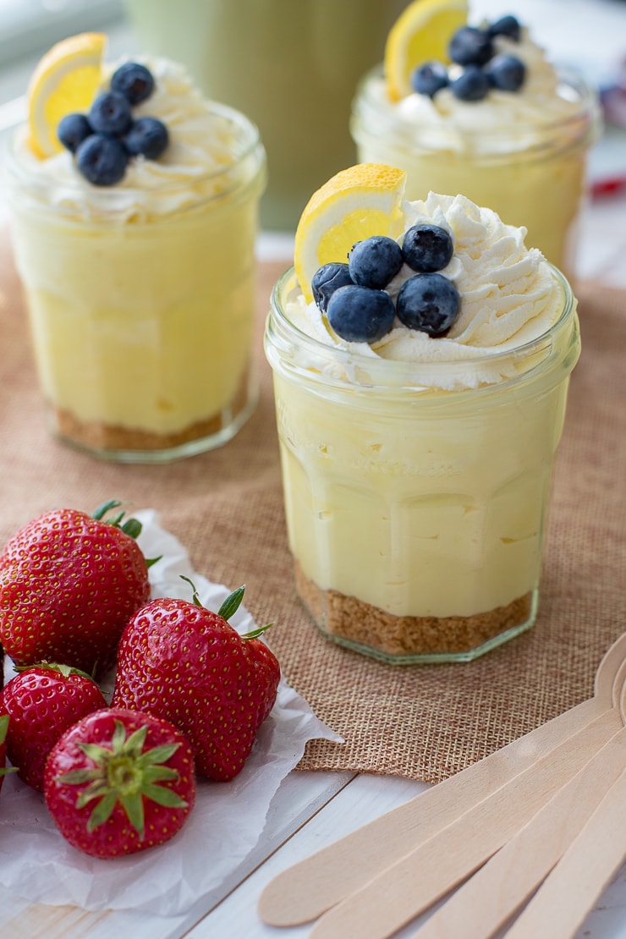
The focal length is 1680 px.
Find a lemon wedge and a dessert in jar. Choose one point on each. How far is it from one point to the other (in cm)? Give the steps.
Lemon wedge: pixel (348, 216), depth ≈ 41.5 cm
Dessert in jar: pixel (419, 416), depth ≈ 40.2 cm
Offset in the image plane ≈ 5.2 cm
Depth offset = 41.5 − 40.2 = 1.3 cm
Distance = √(offset in the image plane² + depth offset²) = √(5.2² + 1.3²) = 5.4 cm
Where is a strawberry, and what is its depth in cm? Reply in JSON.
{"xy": [199, 679], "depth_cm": 39.1}
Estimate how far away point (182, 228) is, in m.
0.508
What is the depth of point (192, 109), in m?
0.522
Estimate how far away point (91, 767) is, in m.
0.368
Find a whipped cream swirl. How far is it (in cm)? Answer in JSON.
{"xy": [483, 290], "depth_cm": 40.7}
